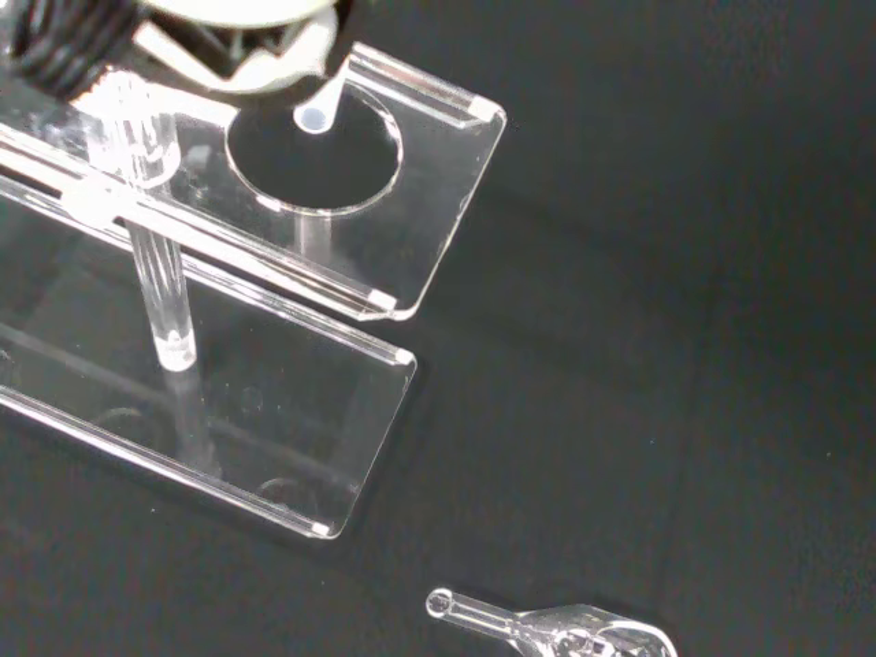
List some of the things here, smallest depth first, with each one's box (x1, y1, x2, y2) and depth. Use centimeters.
- clear glass tube: [77, 71, 197, 372], 20.6 cm
- clear acrylic rack: [0, 44, 505, 538], 28.8 cm
- clear glass tube: [427, 589, 517, 641], 35.2 cm

